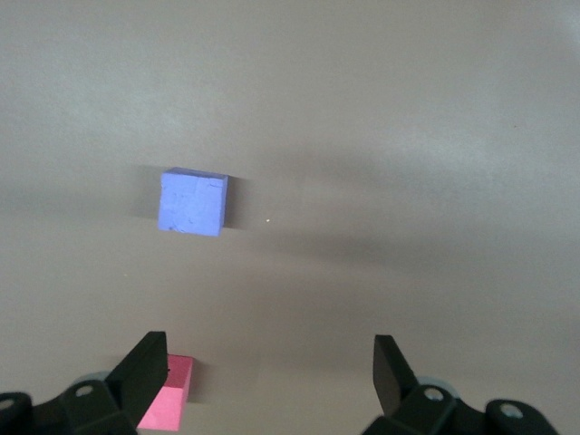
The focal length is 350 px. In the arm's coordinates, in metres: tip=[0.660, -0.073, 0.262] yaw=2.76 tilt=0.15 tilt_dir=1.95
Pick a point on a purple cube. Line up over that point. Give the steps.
Purple cube: at (192, 202)
Spot straight below the gripper: (261, 231)
Error right in the picture: about -0.068 m
Error up in the picture: about 0.046 m
Picture right, in the arm's axes = (cos(yaw), sin(yaw)) = (cos(2.76), sin(2.76)) = (-0.928, 0.372)
Picture up, in the arm's axes = (-sin(yaw), cos(yaw)) = (-0.372, -0.928)
Move = error right * picture right + error up * picture up = -0.068 * (-0.928, 0.372) + 0.046 * (-0.372, -0.928) = (0.046, -0.068) m
Goal = tip + move = (0.660, -0.073) + (0.046, -0.068) = (0.706, -0.141) m
Distance to move = sqrt(0.046^2 + (-0.068)^2) = 0.082 m
Lined up before moving (within 0.02 m)? 0.082 >= 0.02, so no
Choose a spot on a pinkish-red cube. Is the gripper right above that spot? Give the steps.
Pinkish-red cube: at (169, 404)
Spot straight below the gripper: (261, 231)
Error right in the picture: about -0.115 m
Error up in the picture: about -0.187 m
Picture right, in the arm's axes = (cos(yaw), sin(yaw)) = (cos(2.76), sin(2.76)) = (-0.928, 0.372)
Picture up, in the arm's axes = (-sin(yaw), cos(yaw)) = (-0.372, -0.928)
Move = error right * picture right + error up * picture up = -0.115 * (-0.928, 0.372) + (-0.187) * (-0.372, -0.928) = (0.176, 0.131) m
Goal = tip + move = (0.660, -0.073) + (0.176, 0.131) = (0.836, 0.058) m
Distance to move = sqrt(0.176^2 + 0.131^2) = 0.219 m
Lined up (within 0.02 m)? 0.219 >= 0.02, so no
